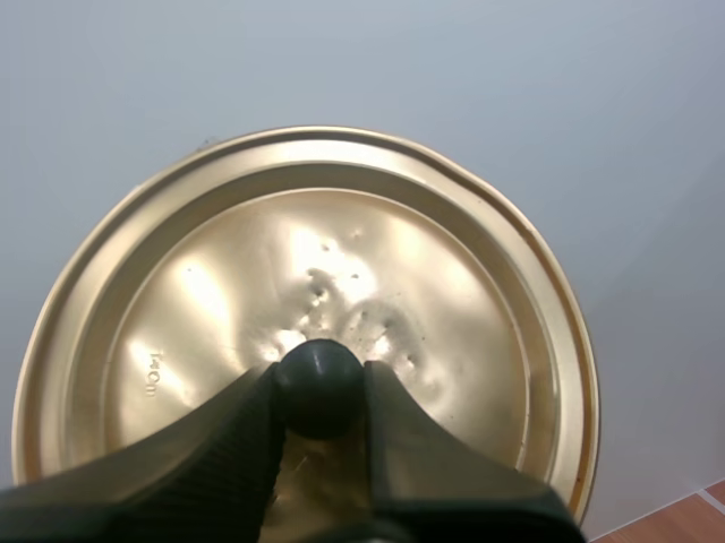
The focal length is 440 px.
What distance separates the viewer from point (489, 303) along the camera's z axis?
158 mm

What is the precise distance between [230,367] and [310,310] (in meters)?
0.032

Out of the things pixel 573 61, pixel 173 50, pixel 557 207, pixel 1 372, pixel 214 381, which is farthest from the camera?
pixel 557 207

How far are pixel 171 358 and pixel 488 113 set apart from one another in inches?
12.15

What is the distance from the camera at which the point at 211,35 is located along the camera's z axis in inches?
11.42

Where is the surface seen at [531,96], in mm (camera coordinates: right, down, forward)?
(133, -144, 362)

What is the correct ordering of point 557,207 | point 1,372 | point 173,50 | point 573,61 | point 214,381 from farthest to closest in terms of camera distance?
point 557,207, point 573,61, point 1,372, point 173,50, point 214,381

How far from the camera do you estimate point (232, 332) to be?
0.149 metres

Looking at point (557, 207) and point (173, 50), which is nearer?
point (173, 50)

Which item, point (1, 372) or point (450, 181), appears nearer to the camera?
point (450, 181)

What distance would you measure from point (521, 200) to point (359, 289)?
280mm

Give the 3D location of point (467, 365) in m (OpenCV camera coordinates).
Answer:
(0.034, 0.034, 0.154)

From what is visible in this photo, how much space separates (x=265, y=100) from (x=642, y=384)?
0.499 m

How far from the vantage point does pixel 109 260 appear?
0.143 m

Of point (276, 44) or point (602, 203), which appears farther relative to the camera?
point (602, 203)

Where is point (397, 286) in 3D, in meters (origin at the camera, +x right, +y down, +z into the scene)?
(0.009, 0.006, 0.156)

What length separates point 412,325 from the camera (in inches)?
6.06

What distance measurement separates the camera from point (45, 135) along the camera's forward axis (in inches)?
11.17

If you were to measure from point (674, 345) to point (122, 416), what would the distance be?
21.81 inches

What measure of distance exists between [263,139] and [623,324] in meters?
0.449

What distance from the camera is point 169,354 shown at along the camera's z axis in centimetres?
14.7

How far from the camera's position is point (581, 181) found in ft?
1.310

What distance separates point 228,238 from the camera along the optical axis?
0.508 ft
